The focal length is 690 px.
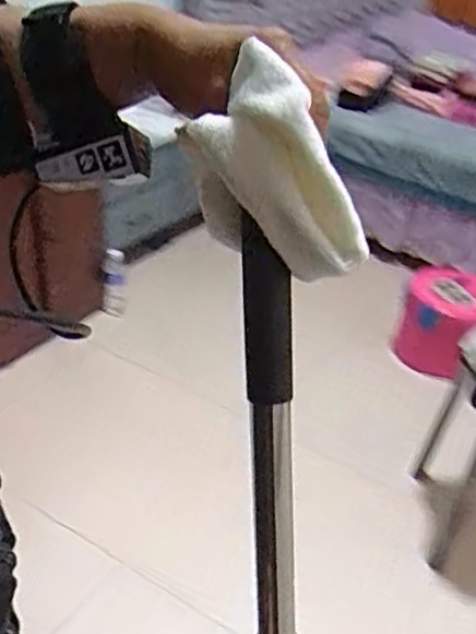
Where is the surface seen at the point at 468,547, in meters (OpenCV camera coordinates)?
(0.570, 0.567, 1.656)

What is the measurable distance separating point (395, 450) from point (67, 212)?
156.7cm

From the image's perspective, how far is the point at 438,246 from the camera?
259.7 centimetres

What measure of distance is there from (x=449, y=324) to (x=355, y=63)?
1.199 meters

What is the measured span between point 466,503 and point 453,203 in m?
1.219

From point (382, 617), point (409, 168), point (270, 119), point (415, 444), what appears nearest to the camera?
point (270, 119)

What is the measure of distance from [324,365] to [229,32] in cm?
164.4

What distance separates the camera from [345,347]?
2.020 metres

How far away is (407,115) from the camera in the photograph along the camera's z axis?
2.649 meters

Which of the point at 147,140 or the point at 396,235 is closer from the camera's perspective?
the point at 147,140

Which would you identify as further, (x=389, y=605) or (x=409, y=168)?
(x=409, y=168)

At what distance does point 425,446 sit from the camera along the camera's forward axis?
1829mm

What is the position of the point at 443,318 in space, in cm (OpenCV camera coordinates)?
(64.1, 0.6, 215.9)

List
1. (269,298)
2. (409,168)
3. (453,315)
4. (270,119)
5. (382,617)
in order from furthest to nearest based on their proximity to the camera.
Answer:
1. (409,168)
2. (453,315)
3. (382,617)
4. (269,298)
5. (270,119)

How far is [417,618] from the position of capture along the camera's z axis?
1.580 metres

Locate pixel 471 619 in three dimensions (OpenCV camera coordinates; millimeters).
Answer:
(545, 705, 1554)

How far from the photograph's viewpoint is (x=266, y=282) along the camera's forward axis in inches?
15.36

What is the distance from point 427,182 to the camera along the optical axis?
100.95 inches

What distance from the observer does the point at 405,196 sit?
2610mm

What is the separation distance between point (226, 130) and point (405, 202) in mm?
2388

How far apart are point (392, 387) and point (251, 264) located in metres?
1.661

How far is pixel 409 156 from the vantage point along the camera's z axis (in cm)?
255.6

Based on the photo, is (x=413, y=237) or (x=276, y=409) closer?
(x=276, y=409)
